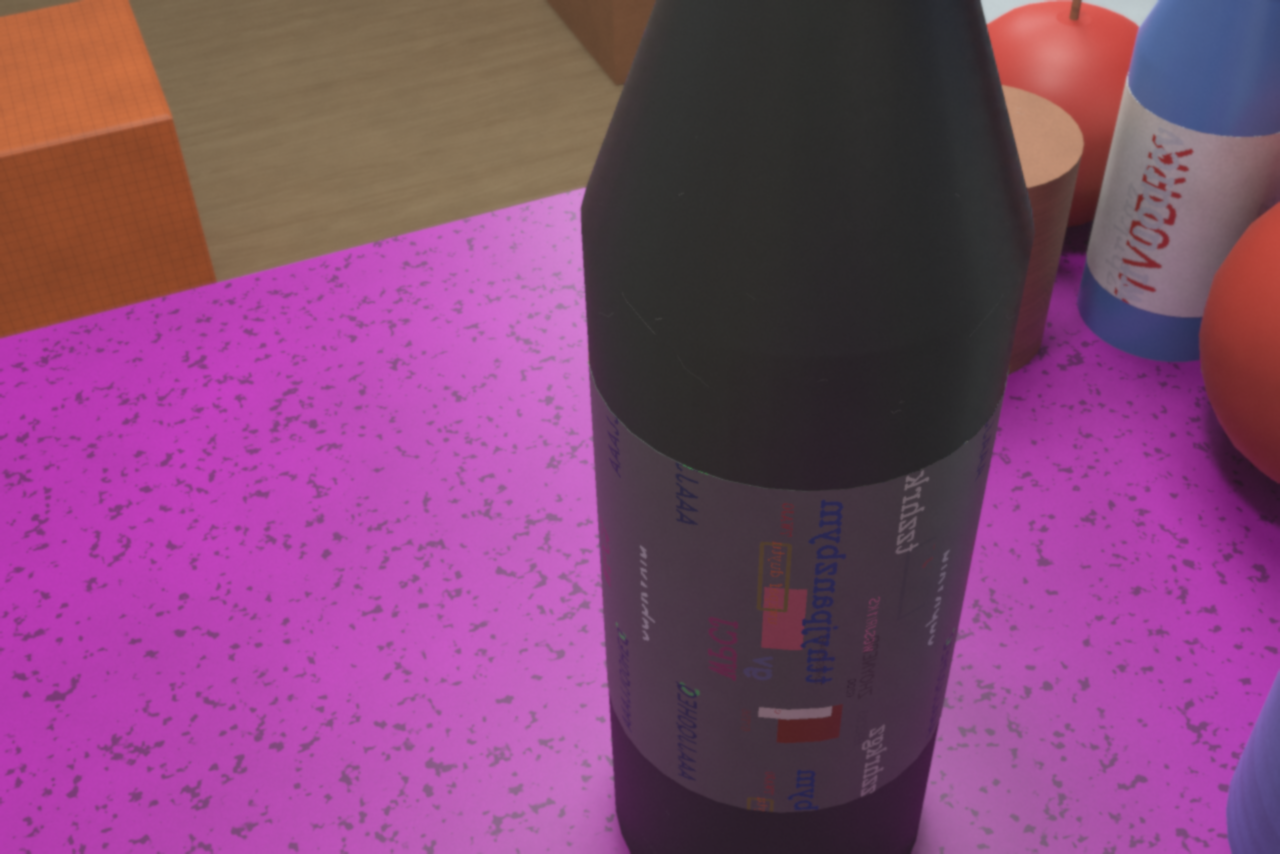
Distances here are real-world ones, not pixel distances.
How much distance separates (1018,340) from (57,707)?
24.0 cm

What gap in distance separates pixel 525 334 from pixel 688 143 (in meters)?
0.228

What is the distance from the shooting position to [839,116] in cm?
16.5

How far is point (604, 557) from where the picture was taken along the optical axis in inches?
9.16

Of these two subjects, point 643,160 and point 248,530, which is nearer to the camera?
point 643,160

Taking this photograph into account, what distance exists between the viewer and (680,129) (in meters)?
0.173

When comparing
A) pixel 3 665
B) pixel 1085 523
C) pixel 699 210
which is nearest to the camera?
pixel 699 210

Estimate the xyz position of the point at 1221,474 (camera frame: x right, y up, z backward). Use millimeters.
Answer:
(138, -11, -353)

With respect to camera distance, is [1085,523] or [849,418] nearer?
[849,418]

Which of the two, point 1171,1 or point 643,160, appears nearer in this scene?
point 643,160

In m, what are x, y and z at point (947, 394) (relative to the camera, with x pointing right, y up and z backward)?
(0.039, 0.004, -0.187)

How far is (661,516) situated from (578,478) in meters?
0.152

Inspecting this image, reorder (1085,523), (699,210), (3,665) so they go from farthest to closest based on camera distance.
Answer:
(1085,523), (3,665), (699,210)

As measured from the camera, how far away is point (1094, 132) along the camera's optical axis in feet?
1.267

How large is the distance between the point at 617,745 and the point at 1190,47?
7.92 inches

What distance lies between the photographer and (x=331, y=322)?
0.403m

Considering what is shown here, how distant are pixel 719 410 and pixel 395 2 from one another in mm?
2318

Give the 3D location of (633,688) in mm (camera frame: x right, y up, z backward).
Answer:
(-1, -43, -242)

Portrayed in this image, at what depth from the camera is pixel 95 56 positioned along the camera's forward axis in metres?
1.597

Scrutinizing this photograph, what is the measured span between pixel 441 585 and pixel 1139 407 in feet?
0.584

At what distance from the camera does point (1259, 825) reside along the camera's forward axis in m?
0.266

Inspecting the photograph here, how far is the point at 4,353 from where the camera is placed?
39.6cm

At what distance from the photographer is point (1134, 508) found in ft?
1.135
